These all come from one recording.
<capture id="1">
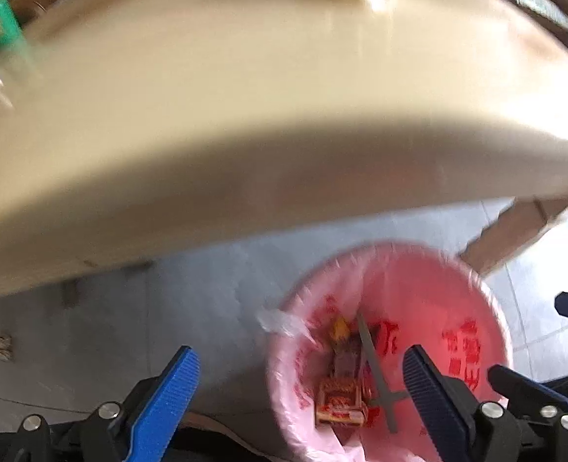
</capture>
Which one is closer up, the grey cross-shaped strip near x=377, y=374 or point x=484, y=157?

Point x=484, y=157

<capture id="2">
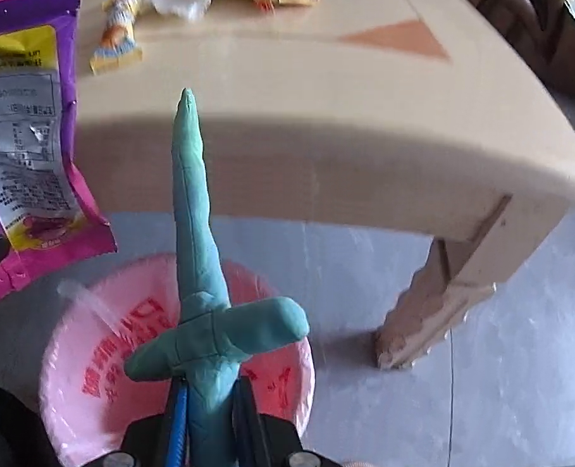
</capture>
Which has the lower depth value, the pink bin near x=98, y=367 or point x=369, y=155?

Point x=369, y=155

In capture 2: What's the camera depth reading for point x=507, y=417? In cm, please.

55.7 centimeters

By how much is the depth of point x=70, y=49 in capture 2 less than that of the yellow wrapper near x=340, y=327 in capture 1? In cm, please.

29.8 centimeters

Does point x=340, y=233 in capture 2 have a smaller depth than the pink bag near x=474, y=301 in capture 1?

No

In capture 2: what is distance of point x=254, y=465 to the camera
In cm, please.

7.0 centimeters

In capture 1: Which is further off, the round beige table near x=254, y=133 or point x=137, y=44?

Point x=137, y=44

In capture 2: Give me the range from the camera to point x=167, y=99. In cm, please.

23.1 centimeters

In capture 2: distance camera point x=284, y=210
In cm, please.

31.0 centimeters

